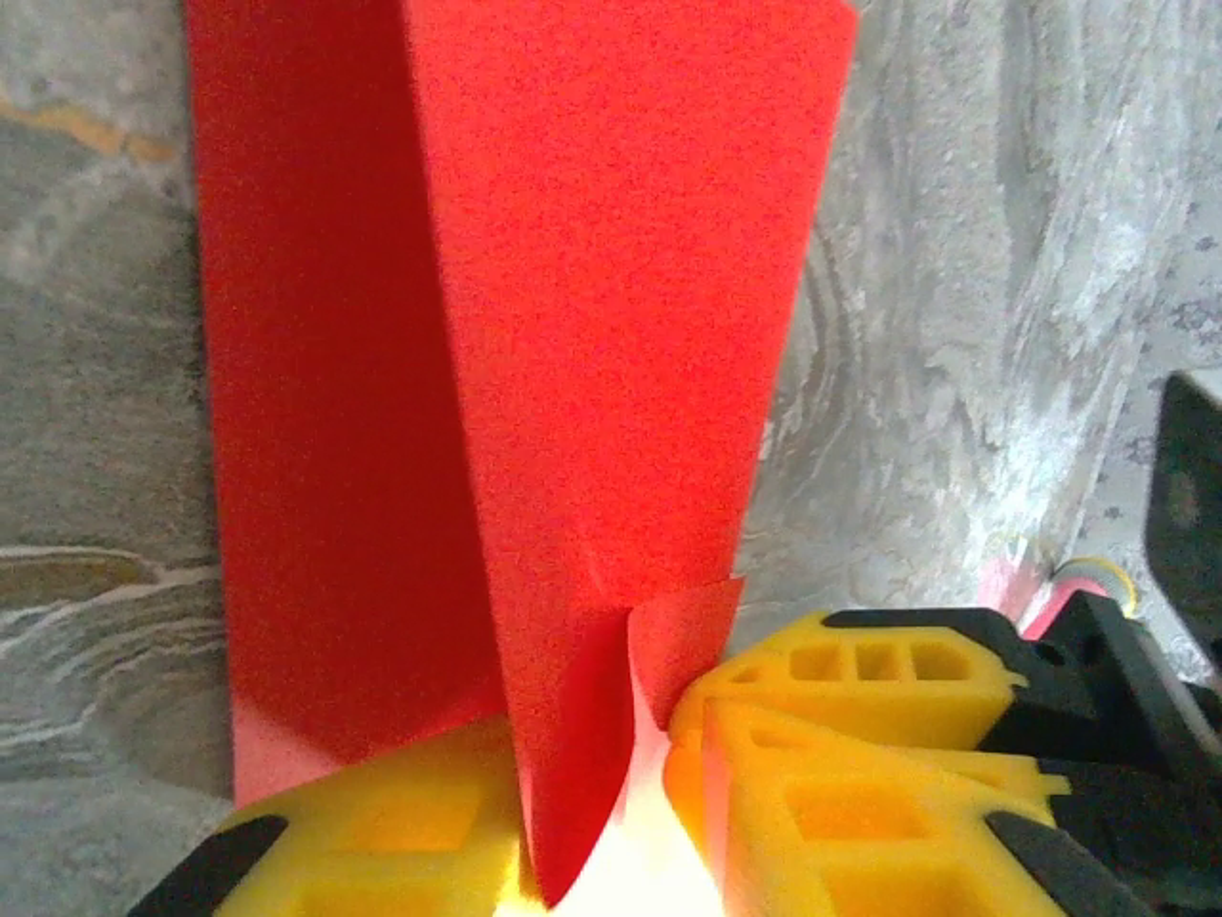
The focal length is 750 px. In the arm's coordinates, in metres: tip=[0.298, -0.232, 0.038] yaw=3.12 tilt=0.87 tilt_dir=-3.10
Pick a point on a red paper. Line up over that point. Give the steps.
Red paper: pixel (503, 228)
Going straight down, the gripper lands at: (514, 669)
Offset right in the picture ~ 0.001 m
Offset up in the picture ~ 0.060 m
Picture right, in the arm's axes = (cos(yaw), sin(yaw)) = (cos(3.12), sin(3.12)) = (-1.000, 0.022)
Picture up, in the arm's axes = (-sin(yaw), cos(yaw)) = (-0.022, -1.000)
Move = offset right * picture right + offset up * picture up = 0.001 * (-1.000, 0.022) + 0.060 * (-0.022, -1.000) = (-0.002, -0.060) m
New position = tip + move = (0.298, -0.232) + (-0.002, -0.060) = (0.296, -0.292) m
Distance to move = sqrt((-0.002)**2 + (-0.060)**2) = 0.060 m
Lined up to begin with (within 0.02 m)? 0.060 >= 0.02, so no
